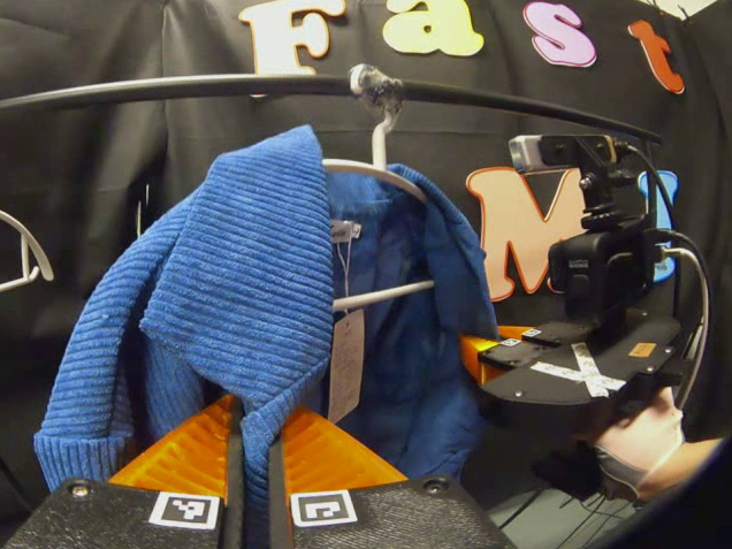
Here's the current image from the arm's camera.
Looking at this photo, is the spot at pixel 203,365 farther from the camera than the spot at pixel 210,84? Yes or no?
=> no
distance camera the spot at pixel 253,28
=> 68.6cm
Of the spot at pixel 164,56 and the spot at pixel 350,480, which is a longer way from the camera?
=> the spot at pixel 164,56
Depth of the spot at pixel 361,298 from the viewer?
=> 24.1cm
Between the spot at pixel 253,28 and the spot at pixel 164,56, what's the distance?
=> 29.0cm
